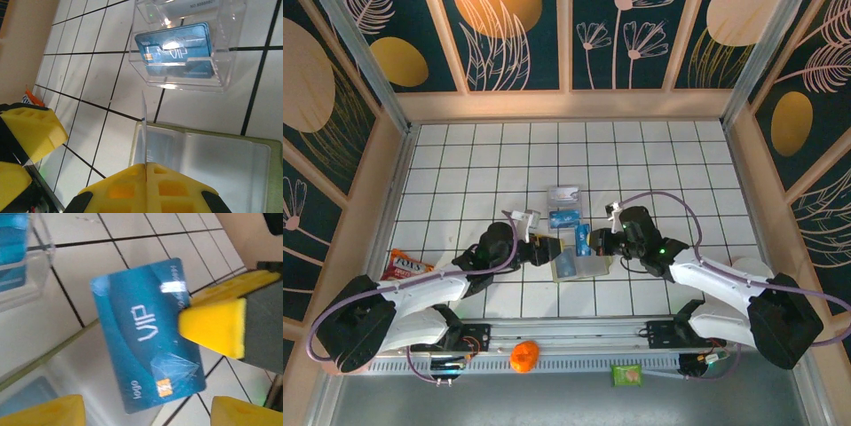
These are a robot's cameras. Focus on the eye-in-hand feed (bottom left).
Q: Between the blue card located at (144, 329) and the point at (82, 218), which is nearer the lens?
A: Closer: the blue card located at (144, 329)
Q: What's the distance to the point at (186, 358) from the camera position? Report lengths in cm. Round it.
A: About 17 cm.
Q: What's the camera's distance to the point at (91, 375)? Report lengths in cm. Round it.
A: Approximately 22 cm.
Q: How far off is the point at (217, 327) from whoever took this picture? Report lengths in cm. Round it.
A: The point at (217, 327) sits about 15 cm away.
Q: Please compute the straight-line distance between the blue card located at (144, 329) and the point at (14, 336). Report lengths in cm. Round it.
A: It's about 10 cm.
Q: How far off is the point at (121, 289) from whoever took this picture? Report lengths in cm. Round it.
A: 15 cm from the camera.
